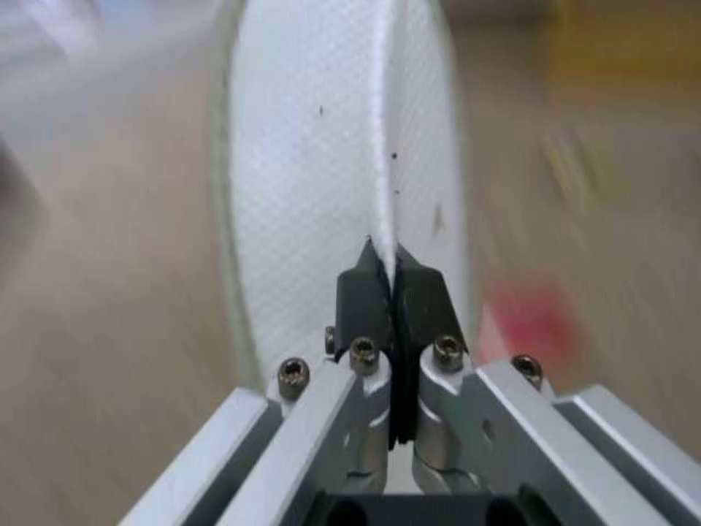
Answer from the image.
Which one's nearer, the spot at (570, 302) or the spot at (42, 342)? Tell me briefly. The spot at (570, 302), I think.
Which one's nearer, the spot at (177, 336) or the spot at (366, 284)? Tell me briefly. The spot at (366, 284), I think.
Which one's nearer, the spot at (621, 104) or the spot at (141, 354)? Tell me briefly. The spot at (141, 354), I think.
